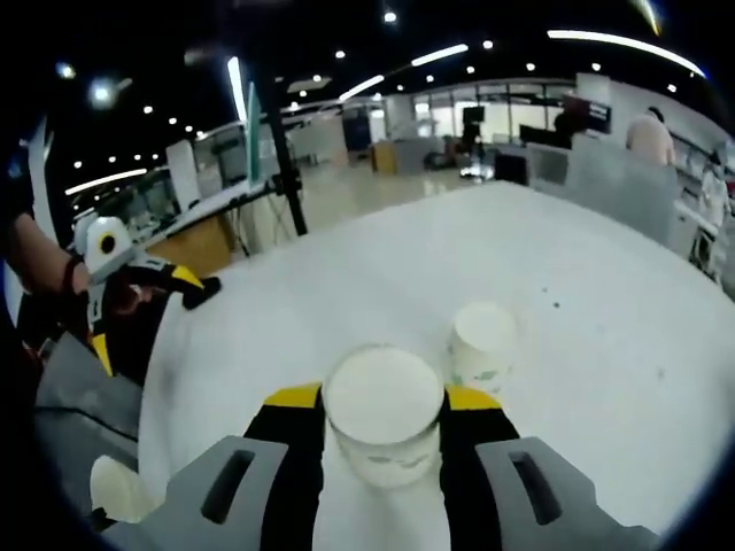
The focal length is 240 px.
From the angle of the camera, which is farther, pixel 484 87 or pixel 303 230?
pixel 484 87

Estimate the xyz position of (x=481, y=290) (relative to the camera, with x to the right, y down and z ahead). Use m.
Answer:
(0.142, 0.016, 0.319)

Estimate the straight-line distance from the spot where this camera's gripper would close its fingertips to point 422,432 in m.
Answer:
0.049

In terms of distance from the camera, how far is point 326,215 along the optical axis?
3377mm

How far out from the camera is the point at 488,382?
16.0 cm

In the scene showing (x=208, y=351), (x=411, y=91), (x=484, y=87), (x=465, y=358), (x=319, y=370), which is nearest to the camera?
(x=465, y=358)

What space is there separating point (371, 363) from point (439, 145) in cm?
541.5

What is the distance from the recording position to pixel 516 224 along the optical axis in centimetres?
49.3

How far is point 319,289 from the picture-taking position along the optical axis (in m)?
0.370

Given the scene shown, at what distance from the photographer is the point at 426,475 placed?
0.460 feet

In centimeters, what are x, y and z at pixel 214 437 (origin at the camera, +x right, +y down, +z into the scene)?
(-17.1, 16.4, 16.7)

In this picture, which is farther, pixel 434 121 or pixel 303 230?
pixel 434 121

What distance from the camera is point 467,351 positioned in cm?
15.6

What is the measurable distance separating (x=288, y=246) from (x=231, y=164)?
5.896m

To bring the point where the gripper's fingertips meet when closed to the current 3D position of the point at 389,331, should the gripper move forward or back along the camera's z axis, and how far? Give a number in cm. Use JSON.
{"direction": "forward", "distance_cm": 15.3}

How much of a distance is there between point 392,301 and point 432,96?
6.063 metres

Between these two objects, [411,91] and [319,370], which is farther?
[411,91]

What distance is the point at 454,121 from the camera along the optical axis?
14.761ft

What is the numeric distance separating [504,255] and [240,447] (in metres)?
0.436

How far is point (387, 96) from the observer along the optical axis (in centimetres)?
457.8

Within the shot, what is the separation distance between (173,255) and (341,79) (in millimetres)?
5278

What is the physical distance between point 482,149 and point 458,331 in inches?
204.47

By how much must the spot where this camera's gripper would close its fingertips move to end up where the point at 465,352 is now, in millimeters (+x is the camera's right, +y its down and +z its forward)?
(49, -4, 30)

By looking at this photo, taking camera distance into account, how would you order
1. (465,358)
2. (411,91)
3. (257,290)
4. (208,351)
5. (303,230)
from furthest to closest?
(411,91)
(303,230)
(257,290)
(208,351)
(465,358)

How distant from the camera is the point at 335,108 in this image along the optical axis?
462.4cm

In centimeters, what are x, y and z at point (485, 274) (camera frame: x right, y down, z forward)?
(16.1, -0.7, 34.8)

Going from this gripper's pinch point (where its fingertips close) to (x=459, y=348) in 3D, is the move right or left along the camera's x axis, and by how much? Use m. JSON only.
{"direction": "right", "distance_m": 0.045}
